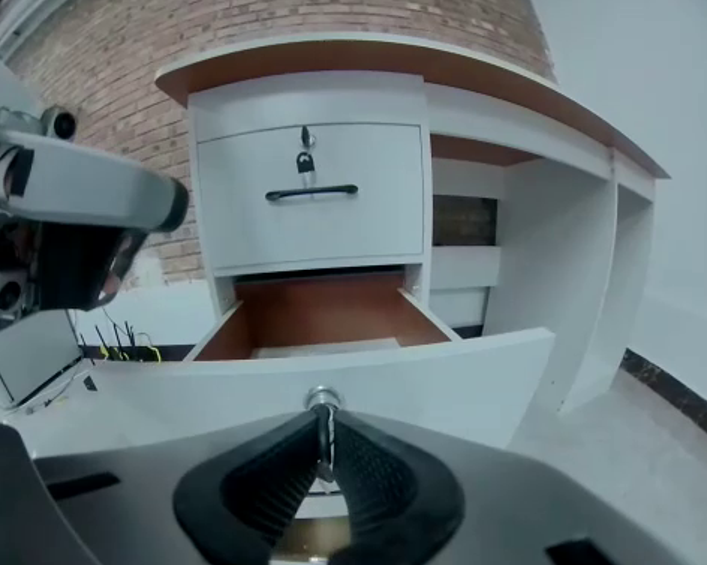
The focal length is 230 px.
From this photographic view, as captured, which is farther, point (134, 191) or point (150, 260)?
point (150, 260)

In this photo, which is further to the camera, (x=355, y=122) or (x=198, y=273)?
(x=198, y=273)

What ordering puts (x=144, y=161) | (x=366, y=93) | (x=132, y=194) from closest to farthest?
(x=132, y=194) < (x=366, y=93) < (x=144, y=161)

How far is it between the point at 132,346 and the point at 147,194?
1.187 m

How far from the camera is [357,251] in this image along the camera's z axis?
1.014 ft

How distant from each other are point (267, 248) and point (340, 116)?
0.657ft

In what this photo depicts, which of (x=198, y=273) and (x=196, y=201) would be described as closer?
(x=196, y=201)

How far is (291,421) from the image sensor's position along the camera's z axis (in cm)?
8.9

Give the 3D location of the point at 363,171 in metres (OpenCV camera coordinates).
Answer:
(0.014, -0.145, 0.284)

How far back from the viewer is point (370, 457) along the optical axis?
71 millimetres

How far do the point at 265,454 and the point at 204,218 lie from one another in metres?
0.310

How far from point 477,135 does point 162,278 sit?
3.668 feet

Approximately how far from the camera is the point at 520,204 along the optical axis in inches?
26.52

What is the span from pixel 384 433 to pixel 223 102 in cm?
38.7

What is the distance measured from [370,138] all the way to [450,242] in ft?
2.380

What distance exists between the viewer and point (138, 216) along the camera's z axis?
0.222 ft

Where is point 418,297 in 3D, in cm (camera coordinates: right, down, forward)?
(9.9, 2.2, 34.0)

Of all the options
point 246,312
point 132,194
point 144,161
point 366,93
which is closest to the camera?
point 132,194

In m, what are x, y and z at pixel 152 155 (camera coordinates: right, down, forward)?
(-0.786, -0.538, 0.648)

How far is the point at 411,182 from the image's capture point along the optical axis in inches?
11.63

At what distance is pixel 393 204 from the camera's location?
0.300 meters

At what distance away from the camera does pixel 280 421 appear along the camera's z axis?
8.7cm

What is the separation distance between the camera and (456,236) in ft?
2.943
